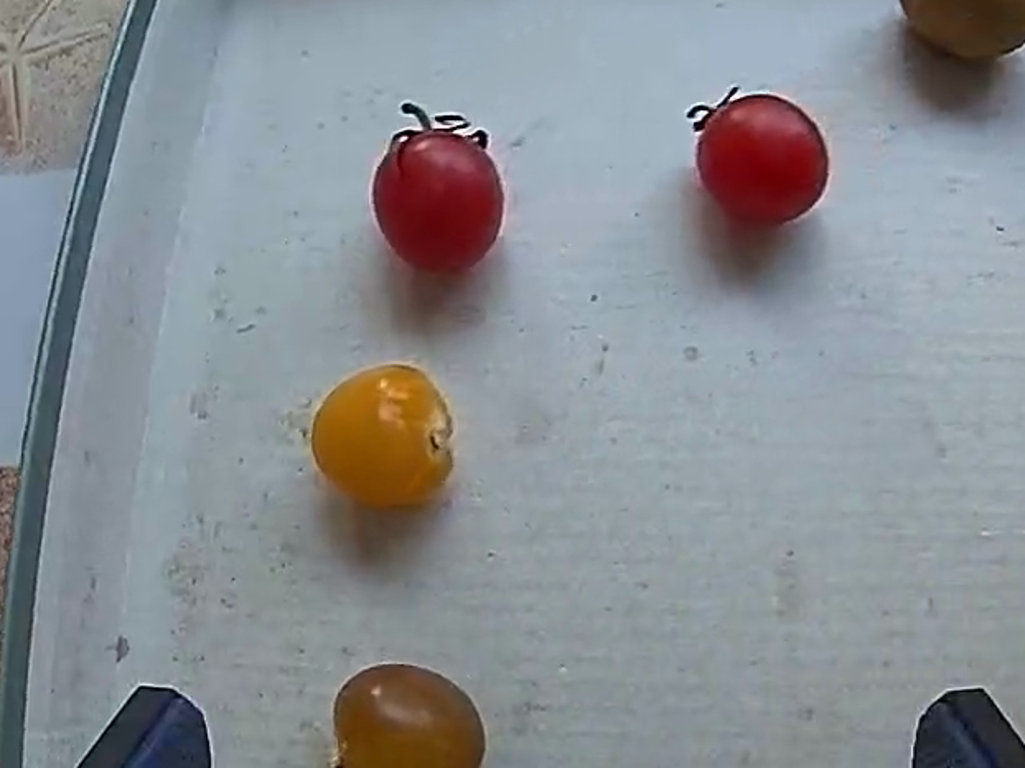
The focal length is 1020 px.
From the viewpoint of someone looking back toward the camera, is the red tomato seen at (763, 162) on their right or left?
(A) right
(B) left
(B) left
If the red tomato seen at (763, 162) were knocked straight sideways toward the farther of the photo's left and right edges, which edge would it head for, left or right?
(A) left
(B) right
(A) left
